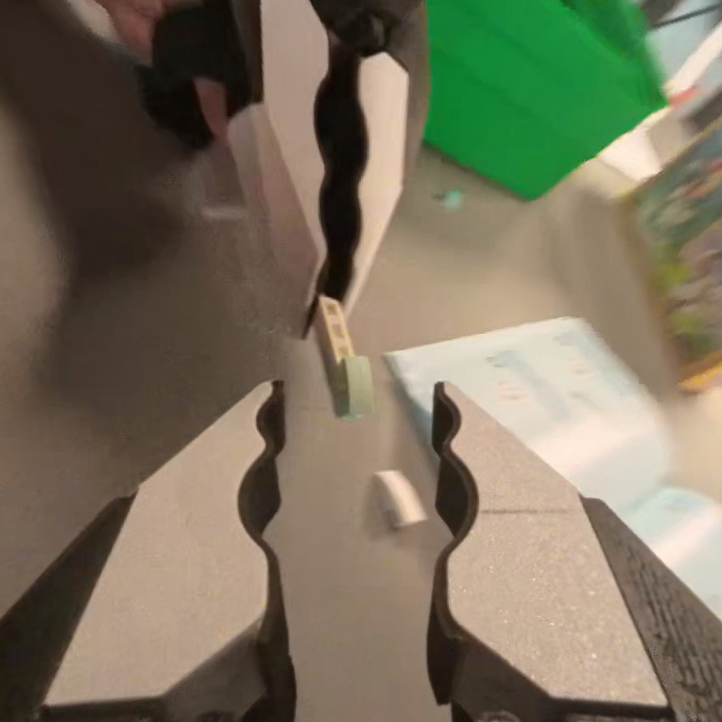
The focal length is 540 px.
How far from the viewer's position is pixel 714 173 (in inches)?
17.65

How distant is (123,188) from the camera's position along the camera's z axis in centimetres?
22.9

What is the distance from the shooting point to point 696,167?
18.27 inches

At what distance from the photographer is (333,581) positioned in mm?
186

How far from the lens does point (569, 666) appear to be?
61 mm

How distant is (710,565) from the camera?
0.286 metres

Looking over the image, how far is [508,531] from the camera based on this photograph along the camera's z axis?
8.3 cm

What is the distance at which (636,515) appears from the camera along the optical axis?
0.295 meters
